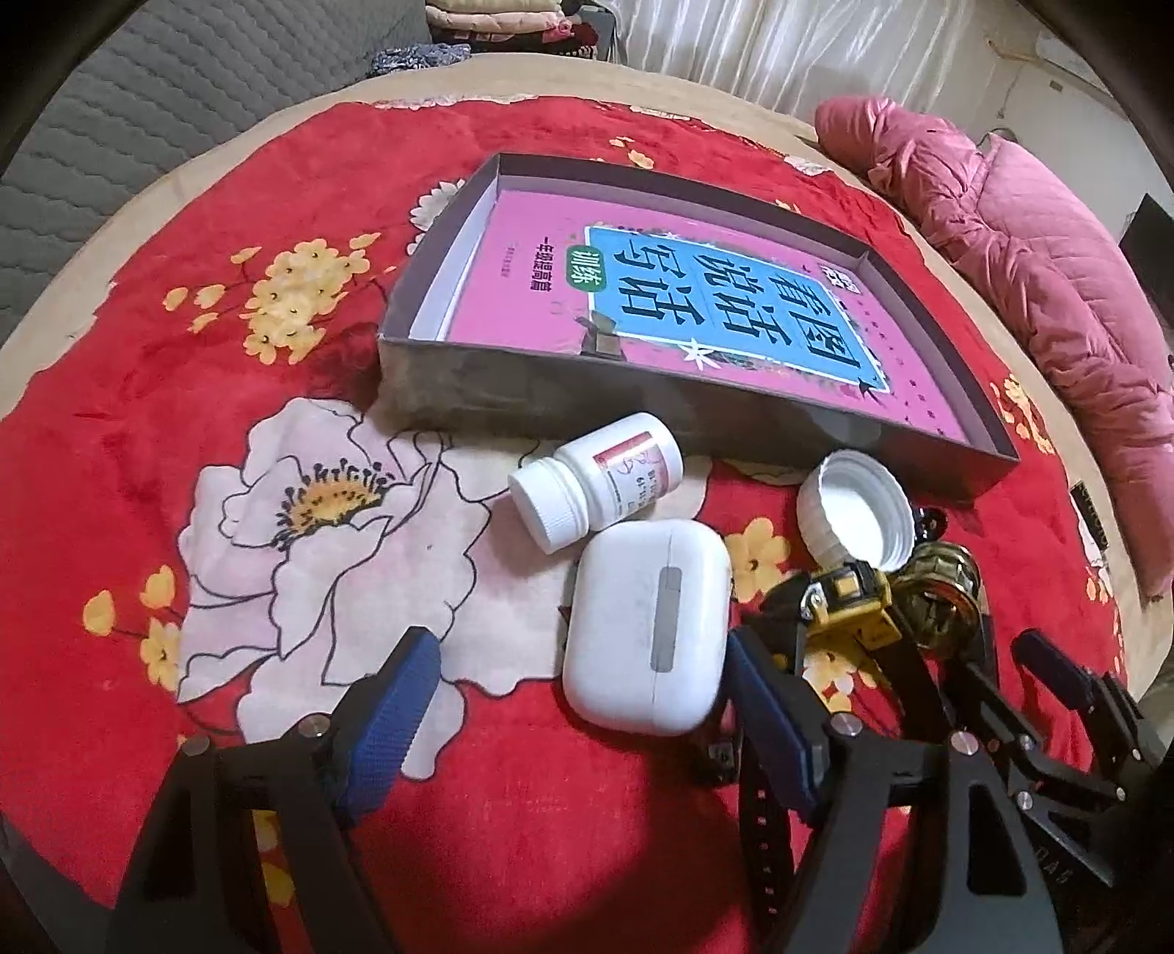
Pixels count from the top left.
To slide the small white pill bottle @ (596, 479) toward the upturned white lid, which way do I push it, left or right, from the camera's view?
(A) left (B) right
B
Turned a quarter turn clockwise, would the upturned white lid sit above the small white pill bottle @ (596, 479) in the picture?
(A) yes (B) no
B
If an ultrasonic sensor beside the lens pinged both, which echo would return first: the pink book or the small white pill bottle @ (596, 479)?
(A) the small white pill bottle (B) the pink book
A
